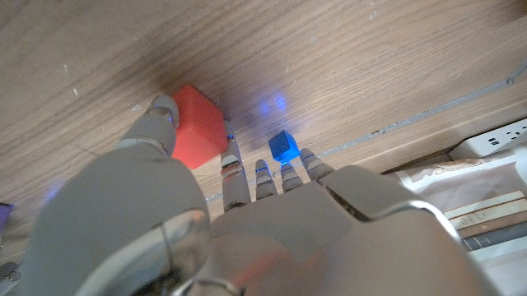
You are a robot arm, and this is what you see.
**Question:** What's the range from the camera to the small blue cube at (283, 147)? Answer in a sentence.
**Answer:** The distance between the lens and the small blue cube at (283, 147) is 20.9 cm.

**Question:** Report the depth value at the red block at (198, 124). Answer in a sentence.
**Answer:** The distance between the lens and the red block at (198, 124) is 12.5 cm.

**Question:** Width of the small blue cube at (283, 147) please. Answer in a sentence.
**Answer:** The real-world width of the small blue cube at (283, 147) is close to 3.1 cm.

